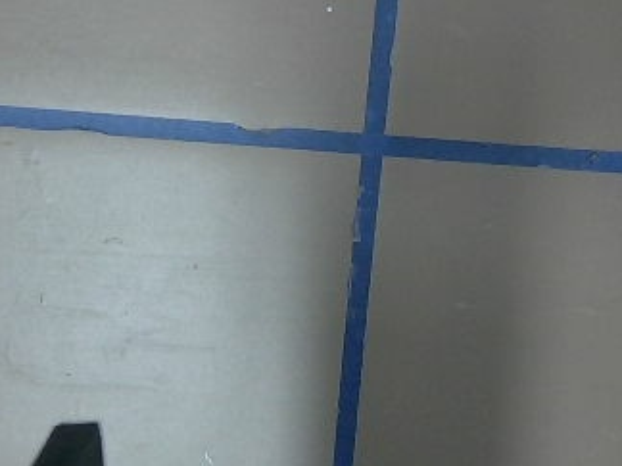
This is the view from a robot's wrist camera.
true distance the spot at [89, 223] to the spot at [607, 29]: 10.1 inches
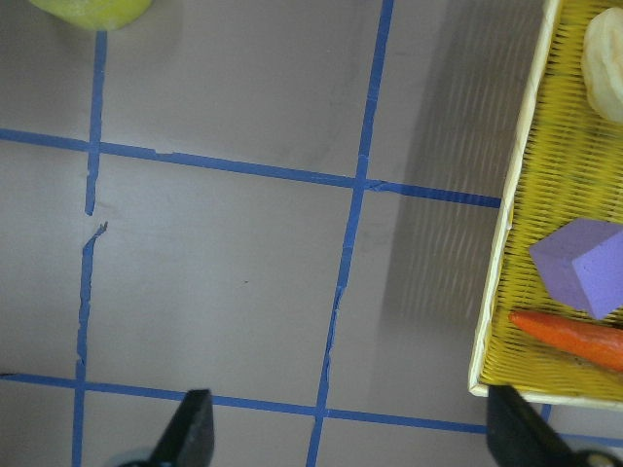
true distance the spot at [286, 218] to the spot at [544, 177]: 9.6 inches
